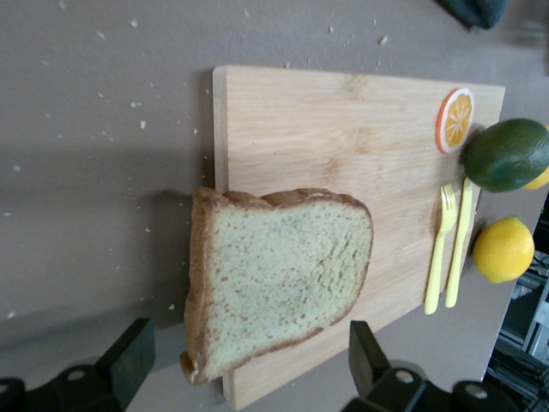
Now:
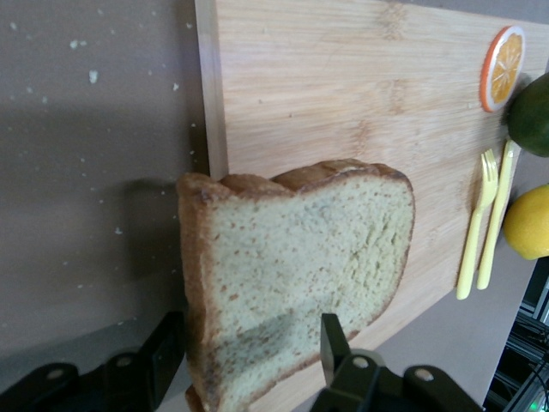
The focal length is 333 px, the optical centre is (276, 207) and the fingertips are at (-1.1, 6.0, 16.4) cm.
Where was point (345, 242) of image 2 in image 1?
[312, 250]
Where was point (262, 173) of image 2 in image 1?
[253, 193]
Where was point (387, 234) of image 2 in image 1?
[348, 250]
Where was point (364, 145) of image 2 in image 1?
[333, 176]
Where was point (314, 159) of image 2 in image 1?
[293, 185]
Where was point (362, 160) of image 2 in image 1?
[331, 188]
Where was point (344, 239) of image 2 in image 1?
[312, 248]
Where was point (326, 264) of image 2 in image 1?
[296, 266]
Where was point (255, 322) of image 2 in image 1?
[238, 302]
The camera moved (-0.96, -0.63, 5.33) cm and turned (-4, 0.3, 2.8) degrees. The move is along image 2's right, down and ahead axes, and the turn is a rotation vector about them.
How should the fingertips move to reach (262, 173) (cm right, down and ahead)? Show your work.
Match in image 1: (253, 193)
Lens distortion: small
With the camera's turn undone = (253, 193) rotated by (4, -0.3, -2.8) degrees = (250, 171)
Shift in x = 250 - 262 = -12 px
Pixels from centre = 250 - 276 = -26 px
Depth = (focal length * move right - pixels from centre * move ahead) / shift = (333 * (-0.96) - (-26) * 5.33) / (-12) = (-319.68 - (-138.58)) / (-12) = -181.1 / (-12) = 15.1 cm
Right of the camera = (x - centre x) * depth / focal length = (262 - 276) * 15.1 / 333 = -0.6 cm
Down from the camera = (y - centre y) * depth / focal length = (173 - 207) * 15.1 / 333 = -1.5 cm
Offset = (right, down, depth) - fingertips = (-0.6, -1.5, 15.1) - (-1.1, 6.0, 16.4) = (0.5, -7.5, -1.3) cm
Would closing now pinch that exact spot? no
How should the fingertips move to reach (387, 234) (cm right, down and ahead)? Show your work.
Match in image 1: (348, 250)
Lens distortion: small
With the camera's turn undone = (348, 250) rotated by (4, -0.3, -2.8) degrees = (347, 223)
Shift in x = 347 - 387 = -40 px
Pixels from centre = 347 - 276 = 71 px
Depth = (focal length * move right - pixels from centre * move ahead) / shift = (333 * (-0.96) - 71 * 5.33) / (-40) = (-319.68 - 378.43) / (-40) = -698.11 / (-40) = 17.5 cm
Right of the camera = (x - centre x) * depth / focal length = (387 - 276) * 17.5 / 333 = 5.8 cm
Down from the camera = (y - centre y) * depth / focal length = (234 - 207) * 17.5 / 333 = 1.4 cm
Offset = (right, down, depth) - fingertips = (5.8, 1.4, 17.5) - (-1.1, 6.0, 16.4) = (6.9, -4.6, 1.1) cm
Would closing now pinch that exact spot? no
